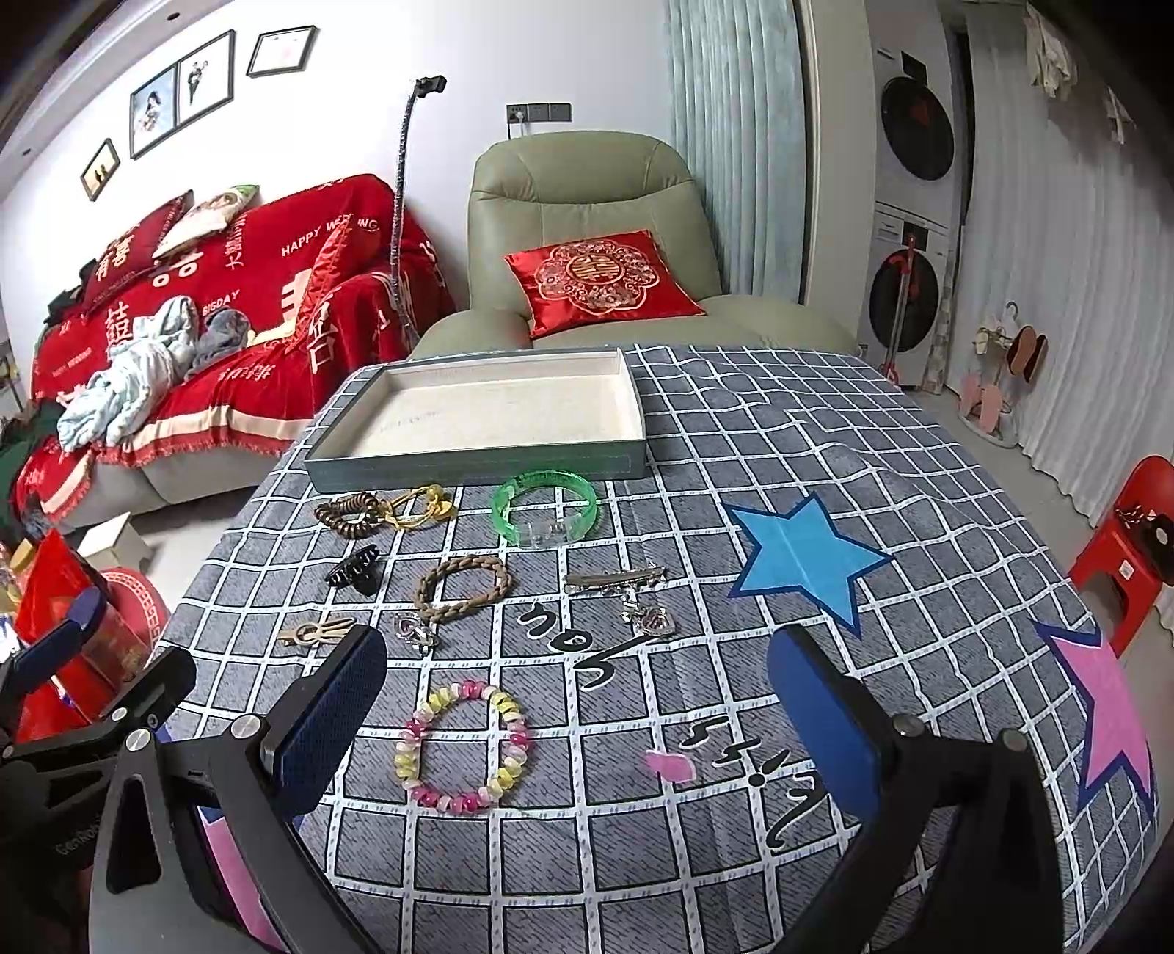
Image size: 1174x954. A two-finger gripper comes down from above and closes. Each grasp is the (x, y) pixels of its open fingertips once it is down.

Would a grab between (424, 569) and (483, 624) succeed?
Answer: Yes

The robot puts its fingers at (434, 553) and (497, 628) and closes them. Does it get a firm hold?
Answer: Yes

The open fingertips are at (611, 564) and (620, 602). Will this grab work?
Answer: Yes

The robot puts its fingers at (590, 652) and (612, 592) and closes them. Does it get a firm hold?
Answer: No

